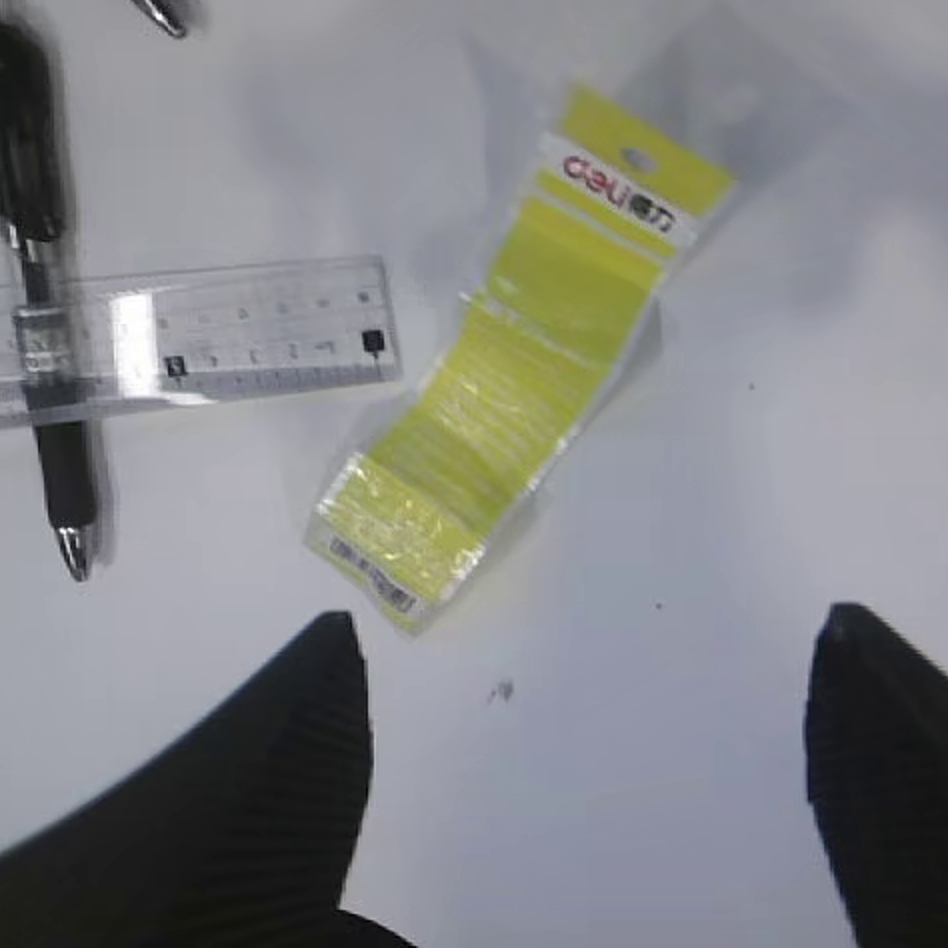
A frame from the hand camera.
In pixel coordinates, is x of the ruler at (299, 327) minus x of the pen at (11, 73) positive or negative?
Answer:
positive
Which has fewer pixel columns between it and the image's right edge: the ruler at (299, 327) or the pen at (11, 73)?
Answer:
the ruler
